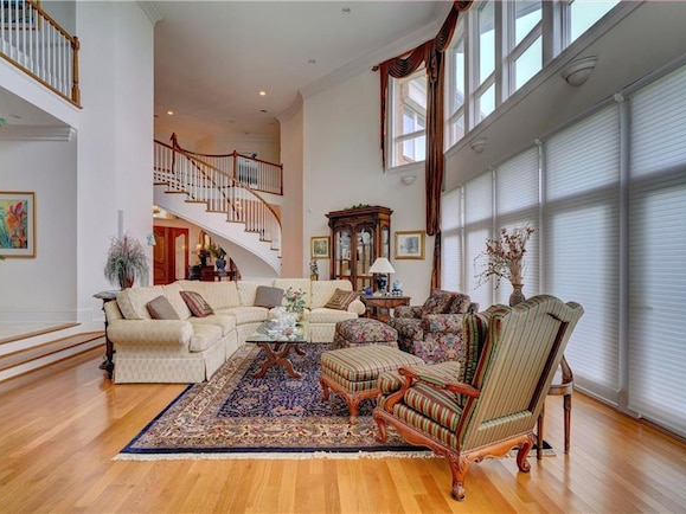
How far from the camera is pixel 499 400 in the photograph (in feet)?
6.07

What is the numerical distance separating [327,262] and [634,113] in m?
5.86

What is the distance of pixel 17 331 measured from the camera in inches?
162

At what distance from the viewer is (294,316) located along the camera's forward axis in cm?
392

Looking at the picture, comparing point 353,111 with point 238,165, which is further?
point 238,165

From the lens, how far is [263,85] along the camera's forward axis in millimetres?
8288

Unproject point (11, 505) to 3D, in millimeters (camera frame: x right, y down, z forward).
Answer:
(-1720, 1286, 1675)

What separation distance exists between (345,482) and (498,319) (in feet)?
4.13

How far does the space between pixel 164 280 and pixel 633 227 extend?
40.5ft

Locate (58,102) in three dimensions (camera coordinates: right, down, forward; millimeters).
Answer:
(-3975, -2158, 4540)

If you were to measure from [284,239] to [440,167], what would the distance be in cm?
459

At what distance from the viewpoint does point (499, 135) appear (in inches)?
178

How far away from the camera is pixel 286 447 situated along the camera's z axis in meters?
2.24

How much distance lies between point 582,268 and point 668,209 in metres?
0.86

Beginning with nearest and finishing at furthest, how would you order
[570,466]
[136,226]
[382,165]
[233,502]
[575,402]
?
[233,502], [570,466], [575,402], [136,226], [382,165]

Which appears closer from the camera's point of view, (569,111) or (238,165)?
(569,111)

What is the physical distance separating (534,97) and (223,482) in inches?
179

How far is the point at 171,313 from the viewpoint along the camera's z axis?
380 centimetres

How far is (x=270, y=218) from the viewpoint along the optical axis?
895cm

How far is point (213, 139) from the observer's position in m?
11.5

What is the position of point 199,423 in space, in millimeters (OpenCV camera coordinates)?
(-1110, 1283, 2550)

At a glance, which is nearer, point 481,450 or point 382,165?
point 481,450

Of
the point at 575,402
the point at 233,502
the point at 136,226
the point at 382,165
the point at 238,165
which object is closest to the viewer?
the point at 233,502
